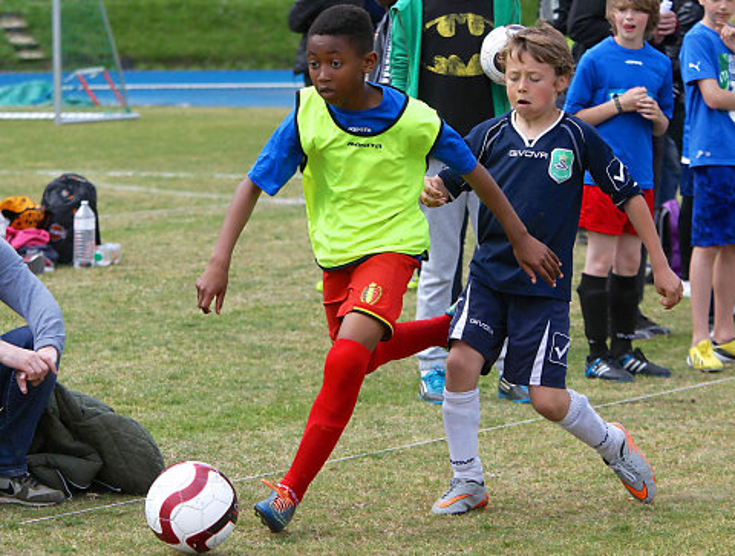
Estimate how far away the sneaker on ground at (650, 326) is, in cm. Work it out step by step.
Endpoints: (636, 313), (670, 334)
Actual size ≈ 23.2 cm
Apparent size = √((670 − 636)² + (334 − 313)²) = 40 px
Focal length ≈ 2450 px
Depth = focal length × actual size / apparent size = 2450 × 23.2 / 40 = 1421.0 cm
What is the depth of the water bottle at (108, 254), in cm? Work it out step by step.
Endpoints: (94, 254), (122, 254)
Actual size ≈ 20.5 cm
Apparent size = 122 − 94 = 28 px
Depth = focal length × actual size / apparent size = 2450 × 20.5 / 28 = 1793.8 cm
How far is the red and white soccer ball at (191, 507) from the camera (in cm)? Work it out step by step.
Endpoints: (144, 507), (238, 507)
Actual size ≈ 28.4 cm
Apparent size = 238 − 144 = 94 px
Depth = focal length × actual size / apparent size = 2450 × 28.4 / 94 = 740.2 cm
